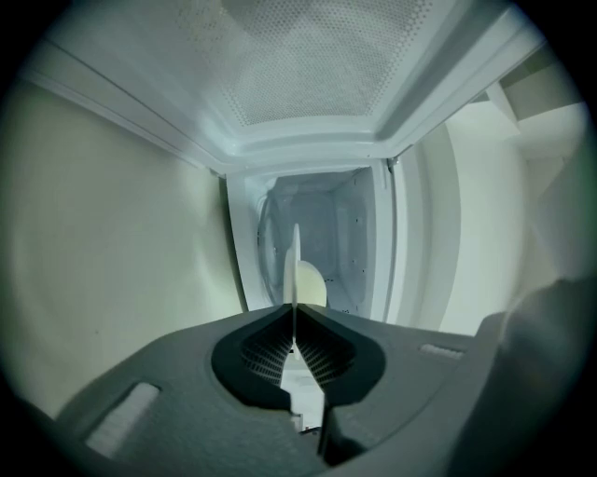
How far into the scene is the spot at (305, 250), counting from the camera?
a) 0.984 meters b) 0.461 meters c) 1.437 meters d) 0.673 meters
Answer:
b
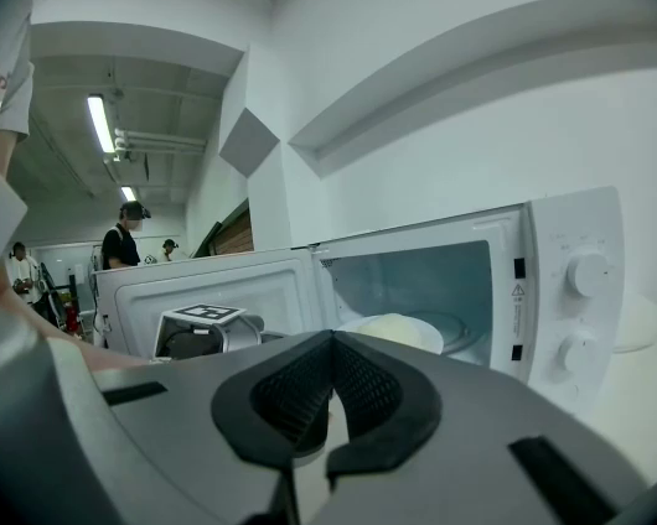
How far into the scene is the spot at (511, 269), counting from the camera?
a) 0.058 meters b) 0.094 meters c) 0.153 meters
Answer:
c
